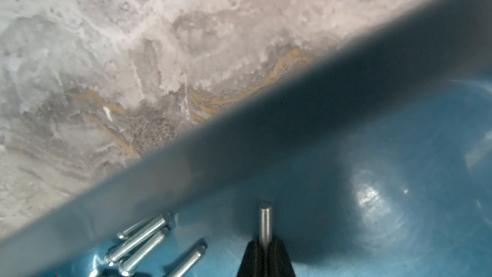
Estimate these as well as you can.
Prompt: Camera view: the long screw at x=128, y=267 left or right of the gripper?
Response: Left.

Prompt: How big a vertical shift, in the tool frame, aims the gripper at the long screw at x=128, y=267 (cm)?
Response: 1.8 centimeters down.

